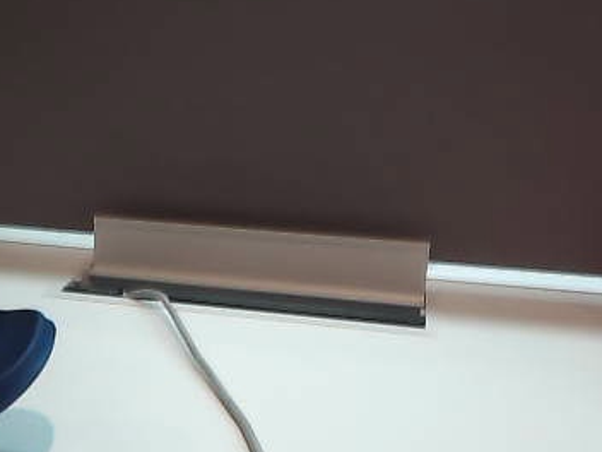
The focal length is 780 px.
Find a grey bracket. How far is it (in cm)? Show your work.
Pixel: (327, 276)
Edges: (95, 257), (424, 283)
Size in pixels = √((424 - 95)² + (283 - 257)²) = 330 px
Real size ≈ 36.5 cm
Distance from the camera = focal length · real size / size in pixels = 780 · 36.5 / 330 = 86.3 cm
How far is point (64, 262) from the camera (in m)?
0.898
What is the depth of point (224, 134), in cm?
83.6
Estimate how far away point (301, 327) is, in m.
0.735
